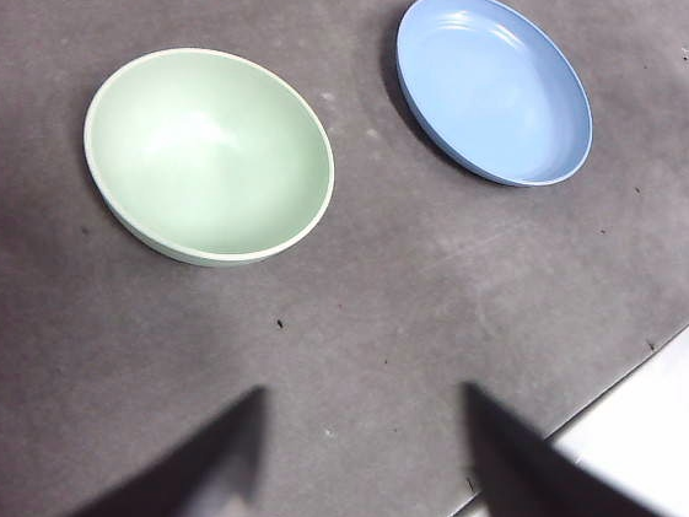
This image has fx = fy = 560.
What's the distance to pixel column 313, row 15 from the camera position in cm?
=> 46.5 centimeters
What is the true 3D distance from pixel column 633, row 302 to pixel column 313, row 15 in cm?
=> 36.4 centimeters
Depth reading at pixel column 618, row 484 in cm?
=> 39.6 centimeters
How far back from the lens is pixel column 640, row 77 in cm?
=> 61.8 centimeters
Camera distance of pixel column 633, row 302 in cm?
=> 47.5 centimeters
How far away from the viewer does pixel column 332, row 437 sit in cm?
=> 33.3 centimeters
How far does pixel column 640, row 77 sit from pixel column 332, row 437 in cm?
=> 54.0 centimeters
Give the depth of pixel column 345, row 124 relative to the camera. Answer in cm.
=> 43.3 centimeters
